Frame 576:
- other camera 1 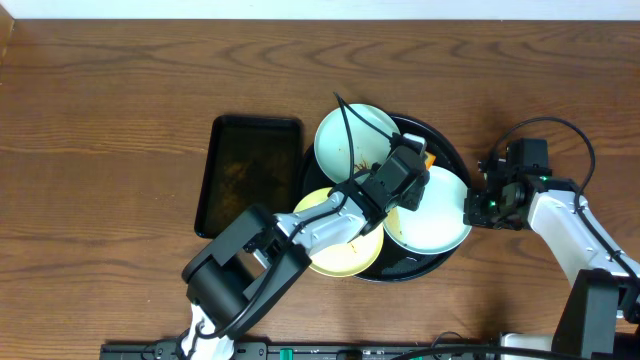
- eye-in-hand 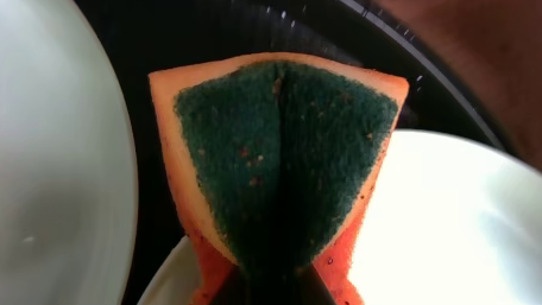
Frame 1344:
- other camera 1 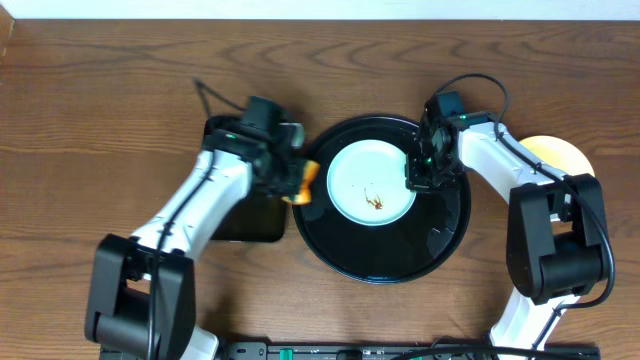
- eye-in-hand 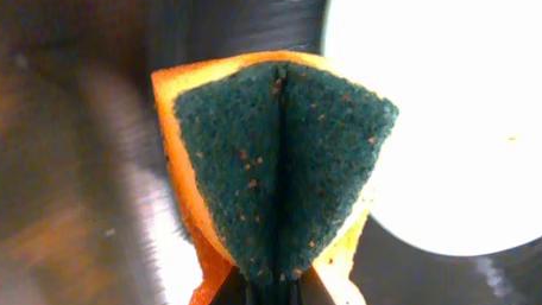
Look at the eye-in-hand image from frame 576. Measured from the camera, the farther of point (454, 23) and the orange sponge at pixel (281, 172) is point (454, 23).
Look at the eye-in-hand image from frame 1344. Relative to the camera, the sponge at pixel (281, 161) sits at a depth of 8.1 cm.
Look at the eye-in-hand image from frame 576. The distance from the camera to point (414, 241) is 14.5 cm.
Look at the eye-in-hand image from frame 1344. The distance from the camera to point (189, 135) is 7.6 cm.
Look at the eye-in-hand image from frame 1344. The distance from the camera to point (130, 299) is 16.0 cm.
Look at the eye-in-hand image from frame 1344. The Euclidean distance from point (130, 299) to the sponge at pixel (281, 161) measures 11.5 cm.
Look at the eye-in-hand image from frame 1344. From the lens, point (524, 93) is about 20.0 cm away.
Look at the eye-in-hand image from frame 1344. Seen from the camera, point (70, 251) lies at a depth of 14.8 cm.
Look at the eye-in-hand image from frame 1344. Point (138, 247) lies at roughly 15.6 cm from the camera.
